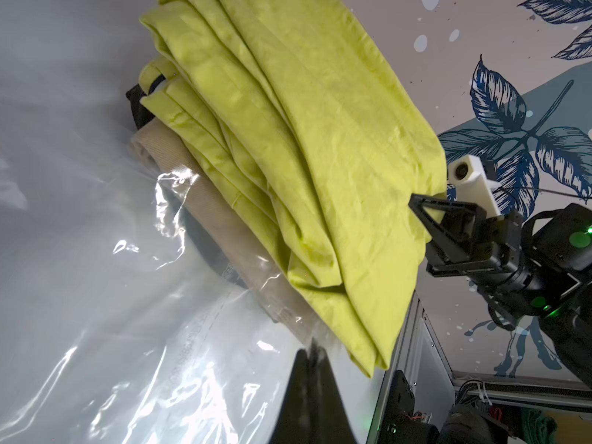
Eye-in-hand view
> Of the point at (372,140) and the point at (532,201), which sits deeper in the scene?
The point at (532,201)
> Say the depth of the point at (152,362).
Approx. 0.196 m
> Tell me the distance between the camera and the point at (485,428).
Approx. 0.314 m
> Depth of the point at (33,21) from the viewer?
Approx. 0.195 m
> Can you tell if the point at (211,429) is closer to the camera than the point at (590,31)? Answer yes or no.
Yes
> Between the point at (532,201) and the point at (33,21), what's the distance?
Approx. 0.677 m
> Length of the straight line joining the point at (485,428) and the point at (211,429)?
Approx. 0.343 m
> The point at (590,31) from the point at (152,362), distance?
Approx. 0.631 m
